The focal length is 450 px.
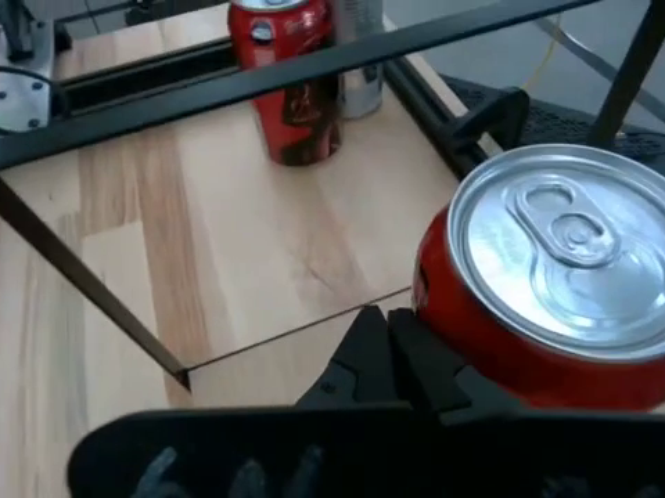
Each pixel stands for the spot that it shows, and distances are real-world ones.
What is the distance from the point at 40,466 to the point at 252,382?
133 millimetres

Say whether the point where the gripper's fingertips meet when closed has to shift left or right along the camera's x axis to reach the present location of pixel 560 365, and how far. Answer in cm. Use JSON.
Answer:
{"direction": "right", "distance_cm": 2.9}

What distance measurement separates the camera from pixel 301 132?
1.049ft

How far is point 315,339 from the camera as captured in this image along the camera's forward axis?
0.221 metres

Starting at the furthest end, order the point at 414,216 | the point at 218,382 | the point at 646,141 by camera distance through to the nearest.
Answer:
the point at 646,141
the point at 414,216
the point at 218,382

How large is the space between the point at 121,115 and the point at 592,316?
0.115 m

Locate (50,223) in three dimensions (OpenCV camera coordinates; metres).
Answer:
(-0.213, -0.019, 0.345)

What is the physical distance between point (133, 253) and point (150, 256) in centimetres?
1.3

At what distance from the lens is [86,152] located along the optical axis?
0.389 m

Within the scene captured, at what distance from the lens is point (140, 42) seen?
1.586 ft

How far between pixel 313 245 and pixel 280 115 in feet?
0.300

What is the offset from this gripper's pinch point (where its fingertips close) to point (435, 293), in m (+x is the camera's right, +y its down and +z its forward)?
(0.009, -0.009, -0.008)

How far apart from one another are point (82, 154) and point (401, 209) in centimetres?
27.7

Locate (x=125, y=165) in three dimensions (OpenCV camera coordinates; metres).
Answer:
(-0.170, -0.069, 0.376)

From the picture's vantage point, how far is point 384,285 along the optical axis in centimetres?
28.6

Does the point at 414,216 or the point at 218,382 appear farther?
the point at 414,216

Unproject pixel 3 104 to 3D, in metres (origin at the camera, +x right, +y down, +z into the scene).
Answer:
(-0.279, -0.123, 0.388)

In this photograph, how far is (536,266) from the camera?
93mm

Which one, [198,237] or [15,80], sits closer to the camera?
[198,237]

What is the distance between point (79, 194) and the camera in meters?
0.361

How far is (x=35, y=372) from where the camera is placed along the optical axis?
27.4 cm

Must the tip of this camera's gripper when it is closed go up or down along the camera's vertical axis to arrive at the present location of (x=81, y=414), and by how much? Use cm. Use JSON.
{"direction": "down", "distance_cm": 7.4}

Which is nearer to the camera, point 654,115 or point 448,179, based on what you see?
point 448,179

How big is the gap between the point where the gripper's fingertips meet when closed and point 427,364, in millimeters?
33

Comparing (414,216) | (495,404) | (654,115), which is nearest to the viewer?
(495,404)

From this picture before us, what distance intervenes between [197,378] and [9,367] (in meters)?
0.148

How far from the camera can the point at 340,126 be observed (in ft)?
1.153
